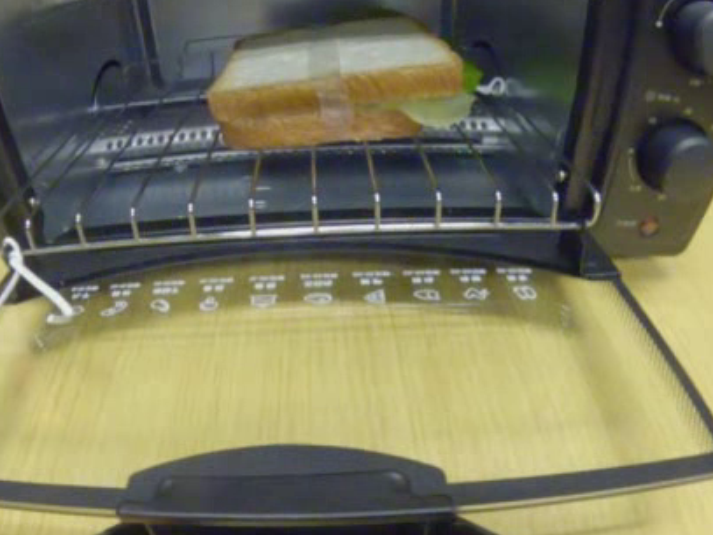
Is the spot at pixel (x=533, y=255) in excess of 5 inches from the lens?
Yep
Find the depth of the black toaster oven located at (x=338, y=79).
Roughly 9.0 inches
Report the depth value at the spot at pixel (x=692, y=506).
Roughly 6.2 inches
